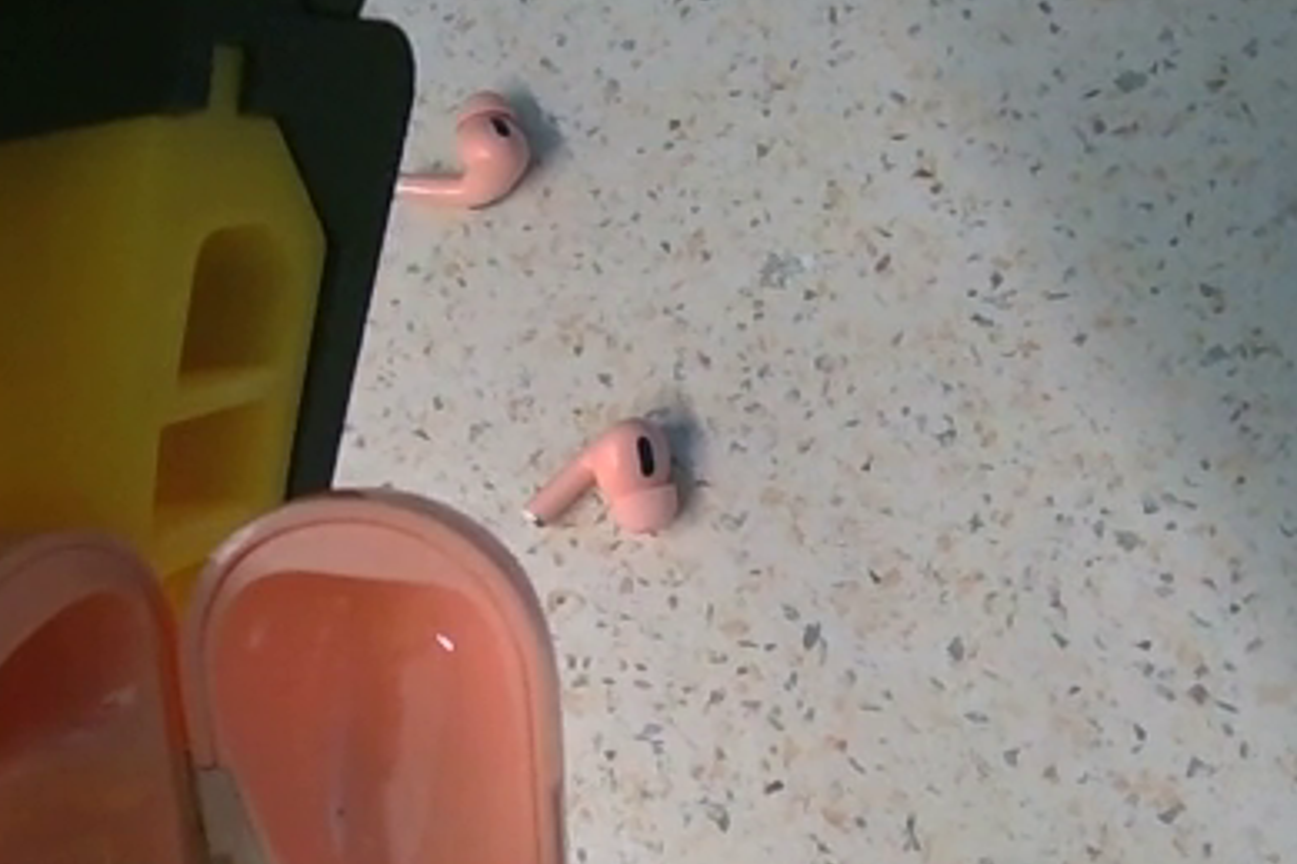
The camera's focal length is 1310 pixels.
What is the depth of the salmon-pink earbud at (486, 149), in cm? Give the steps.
Real span ≈ 2.4 cm
Edge pixels: (440, 202), (515, 117)
Span in the image = √((515 − 440)² + (202 − 117)²) = 113 px
Depth = focal length × real span ÷ span in the image = 1310 × 2.4 ÷ 113 = 27.8 cm
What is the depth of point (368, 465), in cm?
28.5
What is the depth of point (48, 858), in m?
0.074
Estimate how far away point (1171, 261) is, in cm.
23.3
